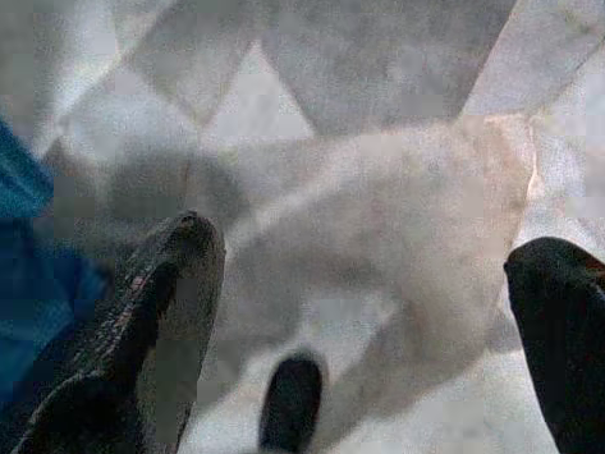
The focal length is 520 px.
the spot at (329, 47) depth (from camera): 727 millimeters
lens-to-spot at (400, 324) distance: 674 millimeters
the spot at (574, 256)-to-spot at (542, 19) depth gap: 627 millimeters
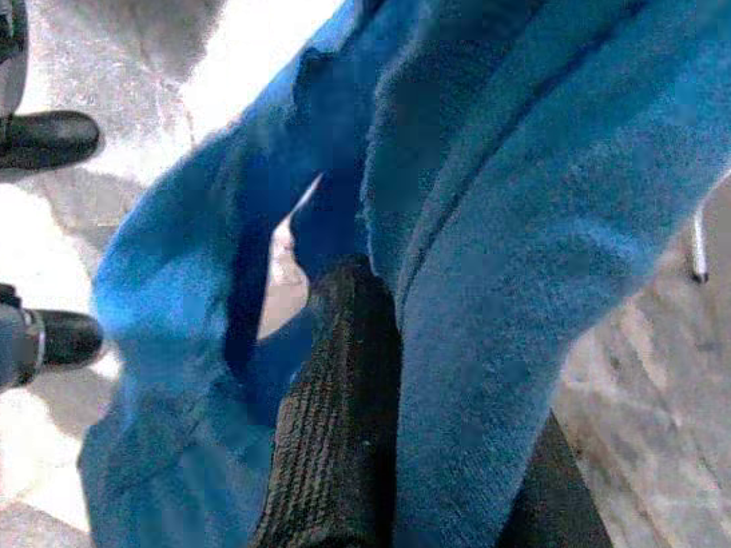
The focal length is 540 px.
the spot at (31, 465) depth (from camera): 632 millimeters
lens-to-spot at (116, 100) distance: 692 millimeters
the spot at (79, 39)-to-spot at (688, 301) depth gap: 373 millimeters
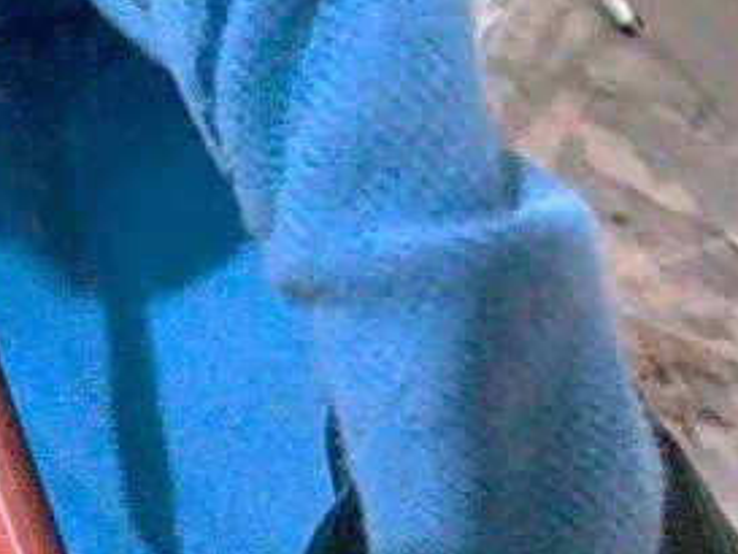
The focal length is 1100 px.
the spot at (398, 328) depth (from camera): 58 millimeters
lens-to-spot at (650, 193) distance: 1264 millimeters
